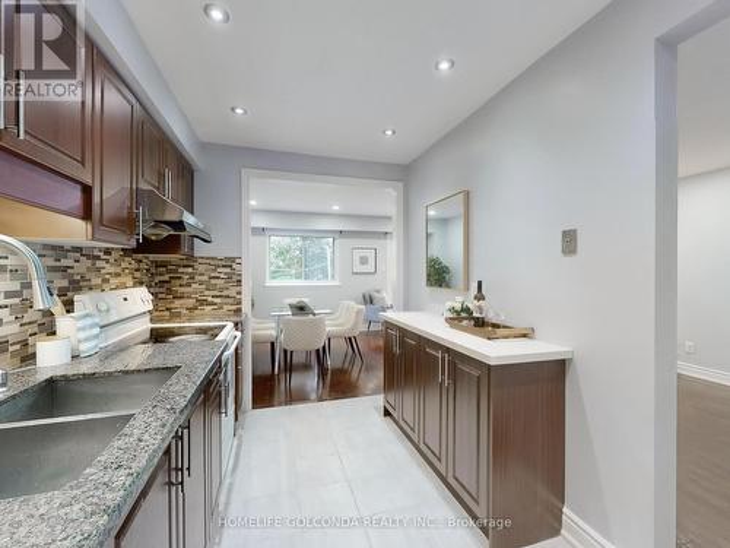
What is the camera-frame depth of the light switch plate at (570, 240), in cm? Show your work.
Edge pixels: (569, 228), (569, 256)
Actual size across the view ≈ 14.0 cm
Apparent size = 256 - 228 = 28 px
Focal length ≈ 320 px
Depth = focal length * actual size / apparent size = 320 * 14.0 / 28 = 160.0 cm
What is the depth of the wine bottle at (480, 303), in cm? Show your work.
Edge pixels: (479, 280), (479, 327)
Actual size across the view ≈ 30.9 cm
Apparent size = 327 - 280 = 47 px
Depth = focal length * actual size / apparent size = 320 * 30.9 / 47 = 210.4 cm
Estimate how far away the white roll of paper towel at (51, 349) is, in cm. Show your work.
Edge pixels: (35, 351), (71, 351)
Actual size across the view ≈ 14.7 cm
Apparent size = 71 - 35 = 36 px
Depth = focal length * actual size / apparent size = 320 * 14.7 / 36 = 130.7 cm
